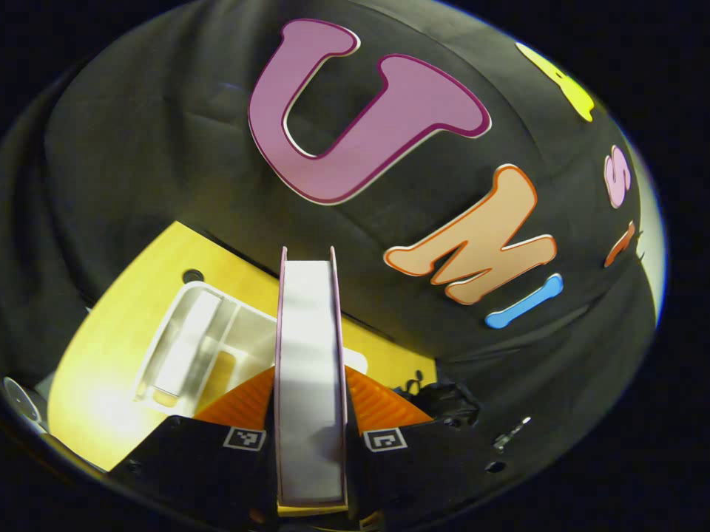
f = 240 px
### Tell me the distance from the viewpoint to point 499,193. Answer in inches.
It's 12.1in away.

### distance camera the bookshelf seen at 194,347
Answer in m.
About 0.194m from the camera.

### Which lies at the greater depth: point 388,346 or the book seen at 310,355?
Point 388,346 is more distant.

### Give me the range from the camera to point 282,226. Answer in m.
The depth is 0.424m.

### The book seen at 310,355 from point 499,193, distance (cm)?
About 37.0cm apart.

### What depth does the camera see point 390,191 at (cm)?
34.3cm, roughly.

